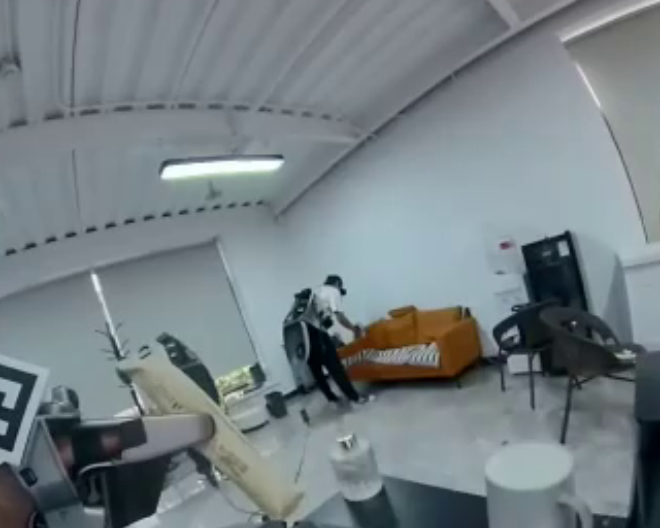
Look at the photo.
distance camera to point (170, 184): 3.2 m
distance camera to point (417, 452): 1.6 m
distance camera to point (17, 331): 2.5 m
distance camera to point (434, 316): 3.1 m
